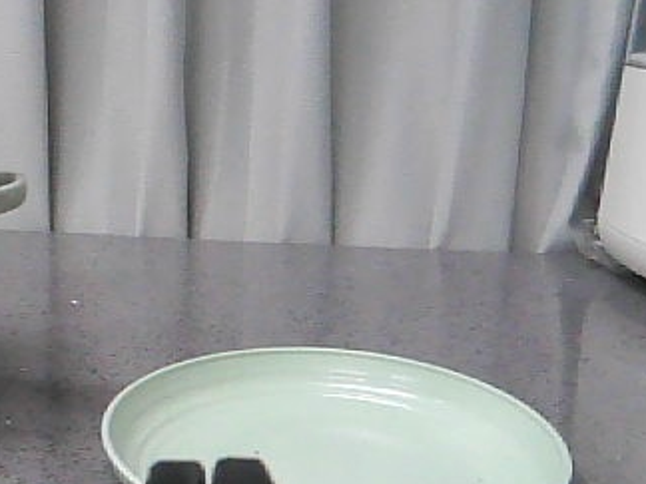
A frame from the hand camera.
**Work out how far the spot at pixel <411, 373> is from the camera's viewpoint.**
50.5 centimeters

**Work out how far the spot at pixel <276, 363> is from the camera's viewpoint.**
51.4 centimeters

**Work out how far the spot at pixel <437, 106> is from the camera's viewpoint.**
86.1 centimeters

**Work out how far the spot at pixel <206, 453> is from the camera's viewpoint.**
43.9 centimeters

**Work out how far the spot at pixel <84, 28> is from the camera's viewpoint.**
83.5 centimeters

**Work out how far the spot at pixel <479, 214> is from the camera's viewpoint.**
87.8 centimeters

